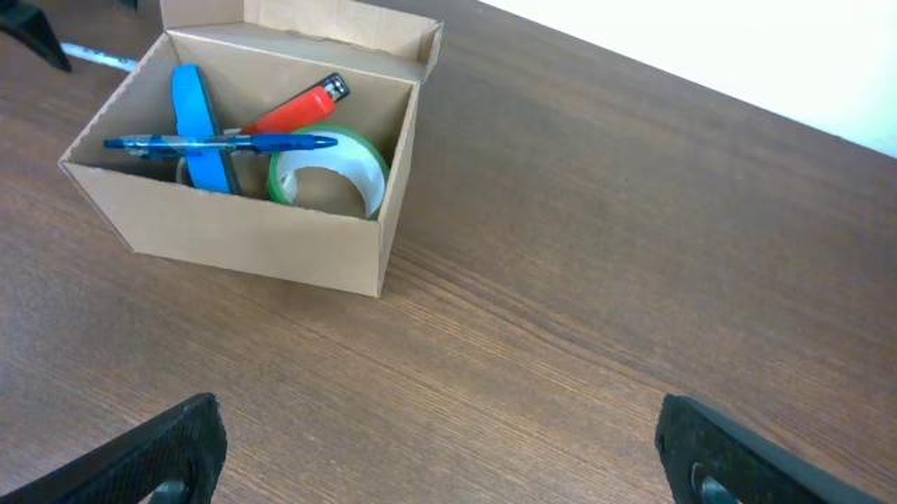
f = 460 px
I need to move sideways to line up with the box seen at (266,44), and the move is 14.2 cm to the left.
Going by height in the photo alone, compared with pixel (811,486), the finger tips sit higher.
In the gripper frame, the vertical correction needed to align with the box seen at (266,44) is 7.1 cm up.
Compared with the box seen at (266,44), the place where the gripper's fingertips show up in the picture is lower.
